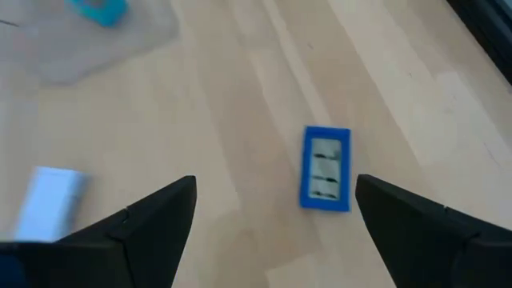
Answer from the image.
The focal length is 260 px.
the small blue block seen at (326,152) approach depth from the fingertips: 9.1 centimeters
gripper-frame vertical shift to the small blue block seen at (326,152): Down by 2.2 centimeters
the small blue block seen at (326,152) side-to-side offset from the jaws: Right by 4.5 centimeters
